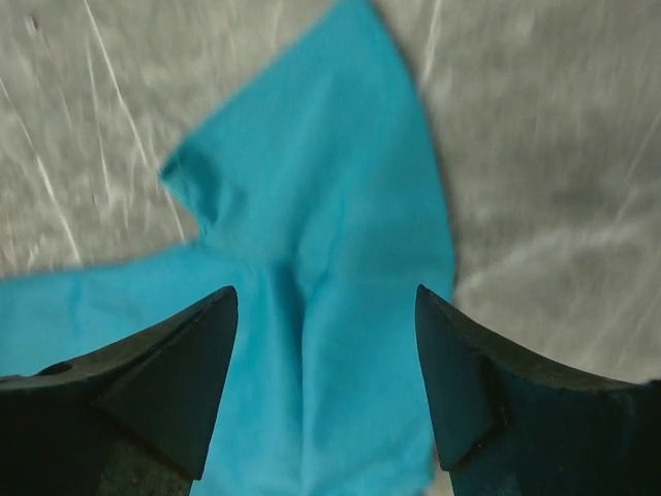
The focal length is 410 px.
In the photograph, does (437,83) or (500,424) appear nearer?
(500,424)

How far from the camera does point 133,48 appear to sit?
228 mm

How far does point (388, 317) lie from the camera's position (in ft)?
0.739

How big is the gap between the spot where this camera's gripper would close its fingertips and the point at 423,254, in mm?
77

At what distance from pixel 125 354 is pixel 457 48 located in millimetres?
169

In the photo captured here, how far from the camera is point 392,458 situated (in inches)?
10.22

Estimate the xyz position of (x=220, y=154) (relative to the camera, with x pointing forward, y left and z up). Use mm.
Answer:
(227, 66, 51)

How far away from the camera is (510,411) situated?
0.214 feet

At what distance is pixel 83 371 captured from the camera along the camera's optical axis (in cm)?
7.4

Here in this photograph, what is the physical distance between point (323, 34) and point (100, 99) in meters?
0.153

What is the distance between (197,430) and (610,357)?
0.190 meters

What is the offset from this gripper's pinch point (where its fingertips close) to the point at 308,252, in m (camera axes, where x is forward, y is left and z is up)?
(0.083, 0.012, 0.015)

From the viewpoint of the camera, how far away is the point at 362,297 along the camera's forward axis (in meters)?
0.222

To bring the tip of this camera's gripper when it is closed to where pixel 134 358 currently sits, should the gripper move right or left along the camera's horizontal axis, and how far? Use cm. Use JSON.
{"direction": "left", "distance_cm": 3.7}

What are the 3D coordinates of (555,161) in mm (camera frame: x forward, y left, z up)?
(175, -94, 36)

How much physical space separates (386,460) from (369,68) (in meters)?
0.234

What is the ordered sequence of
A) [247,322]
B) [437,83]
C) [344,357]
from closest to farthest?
[437,83] → [344,357] → [247,322]

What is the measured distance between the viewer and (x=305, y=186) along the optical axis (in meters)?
0.214

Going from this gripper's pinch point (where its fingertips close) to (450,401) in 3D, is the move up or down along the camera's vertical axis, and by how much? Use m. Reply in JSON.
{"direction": "down", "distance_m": 0.020}

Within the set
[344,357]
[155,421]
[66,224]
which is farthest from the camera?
[66,224]

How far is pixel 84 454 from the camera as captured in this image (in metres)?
0.063

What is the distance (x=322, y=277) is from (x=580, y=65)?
0.508ft

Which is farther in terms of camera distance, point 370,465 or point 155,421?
point 370,465

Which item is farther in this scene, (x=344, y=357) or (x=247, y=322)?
(x=247, y=322)

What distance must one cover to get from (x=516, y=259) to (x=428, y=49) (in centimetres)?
10.5

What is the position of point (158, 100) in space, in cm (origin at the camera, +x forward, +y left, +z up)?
(23.4, 10.5, 8.4)

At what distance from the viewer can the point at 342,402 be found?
9.75 inches
